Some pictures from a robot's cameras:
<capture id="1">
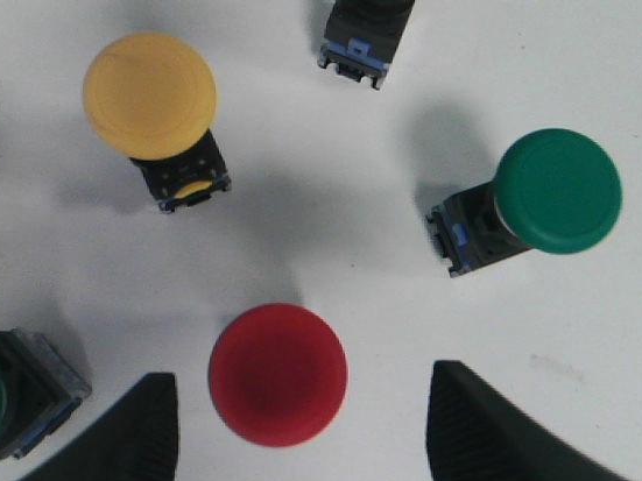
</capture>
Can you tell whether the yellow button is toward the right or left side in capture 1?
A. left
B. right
A

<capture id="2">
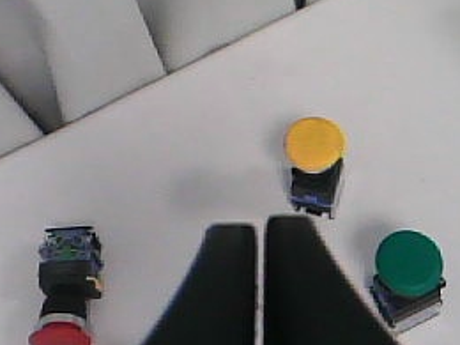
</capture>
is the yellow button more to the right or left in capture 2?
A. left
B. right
B

